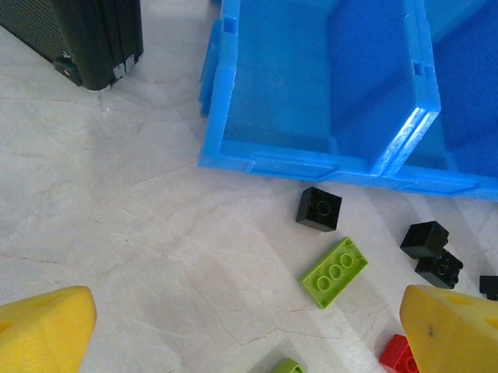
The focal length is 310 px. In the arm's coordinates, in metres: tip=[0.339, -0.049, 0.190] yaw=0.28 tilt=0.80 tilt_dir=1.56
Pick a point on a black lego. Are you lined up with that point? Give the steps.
Black lego: pixel (317, 210)
Where the gripper would land if it went straight down: (187, 290)
Gap right in the picture: about 0.109 m
Gap up in the picture: about 0.068 m
Picture right, in the arm's axes = (cos(yaw), sin(yaw)) = (cos(0.28), sin(0.28)) = (0.961, 0.276)
Picture up, in the arm's axes = (-sin(yaw), cos(yaw)) = (-0.276, 0.961)
Move = gap right * picture right + gap up * picture up = 0.109 * (0.961, 0.276) + 0.068 * (-0.276, 0.961) = (0.086, 0.095) m
Goal = tip + move = (0.339, -0.049) + (0.086, 0.095) = (0.425, 0.046) m
Distance to move = sqrt(0.086^2 + 0.095^2) = 0.128 m
Lined up (within 0.02 m)? 0.128 >= 0.02, so no
